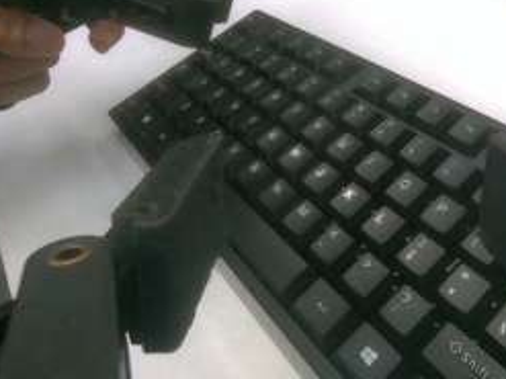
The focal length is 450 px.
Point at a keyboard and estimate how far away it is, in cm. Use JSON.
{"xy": [357, 255], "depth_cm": 17.3}
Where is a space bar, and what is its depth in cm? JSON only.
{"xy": [279, 267], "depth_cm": 17.5}
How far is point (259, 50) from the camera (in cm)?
28.3
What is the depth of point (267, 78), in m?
0.27
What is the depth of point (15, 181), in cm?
28.3
